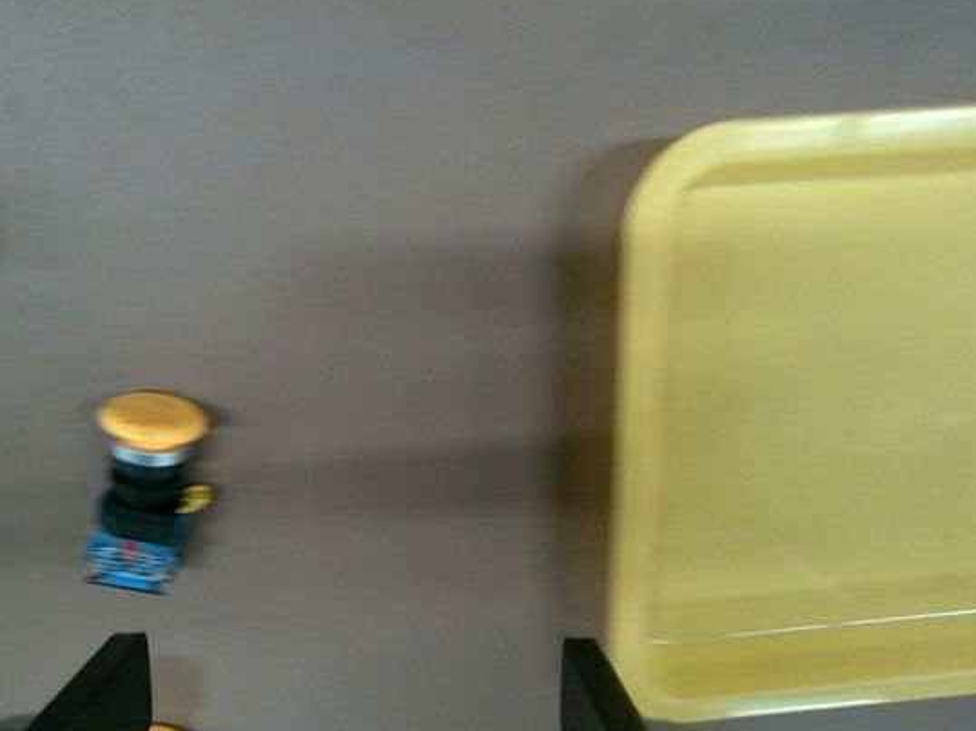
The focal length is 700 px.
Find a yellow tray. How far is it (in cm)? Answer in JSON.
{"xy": [799, 532], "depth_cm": 33.1}
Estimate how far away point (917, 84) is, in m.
0.271
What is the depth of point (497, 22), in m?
0.255
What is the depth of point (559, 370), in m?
0.298
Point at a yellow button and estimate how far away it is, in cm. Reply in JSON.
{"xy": [146, 419], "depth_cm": 26.7}
